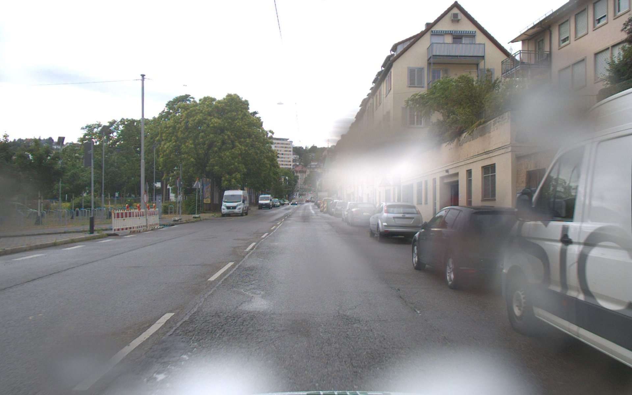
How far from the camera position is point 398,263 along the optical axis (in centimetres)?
1300

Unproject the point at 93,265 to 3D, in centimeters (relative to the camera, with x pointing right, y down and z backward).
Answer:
(-530, 158, -1237)

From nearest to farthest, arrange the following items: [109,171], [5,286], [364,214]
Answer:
[5,286] < [364,214] < [109,171]

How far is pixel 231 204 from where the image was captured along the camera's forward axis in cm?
5083

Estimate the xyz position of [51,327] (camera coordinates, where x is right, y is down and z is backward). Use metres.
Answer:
(-3.25, 1.53, -6.41)

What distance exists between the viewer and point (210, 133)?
2150 inches

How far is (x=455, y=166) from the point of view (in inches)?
1054

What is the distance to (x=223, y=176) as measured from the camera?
183 ft

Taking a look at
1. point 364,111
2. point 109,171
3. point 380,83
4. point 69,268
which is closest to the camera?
point 69,268

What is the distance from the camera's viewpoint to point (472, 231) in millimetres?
9182

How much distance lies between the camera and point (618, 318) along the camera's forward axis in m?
4.46

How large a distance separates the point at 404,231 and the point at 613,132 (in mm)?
15462

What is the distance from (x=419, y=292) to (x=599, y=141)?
448cm

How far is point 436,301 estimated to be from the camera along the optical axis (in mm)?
8098

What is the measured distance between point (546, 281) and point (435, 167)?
25420mm

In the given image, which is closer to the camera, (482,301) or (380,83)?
(482,301)

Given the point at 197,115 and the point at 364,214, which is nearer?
the point at 364,214

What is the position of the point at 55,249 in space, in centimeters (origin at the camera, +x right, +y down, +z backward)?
(-848, 168, -1696)

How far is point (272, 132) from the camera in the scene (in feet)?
194

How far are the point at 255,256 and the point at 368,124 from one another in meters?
49.7

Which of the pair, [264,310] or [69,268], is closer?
[264,310]

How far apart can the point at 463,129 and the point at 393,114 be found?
21.3 m

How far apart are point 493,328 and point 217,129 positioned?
5134 centimetres
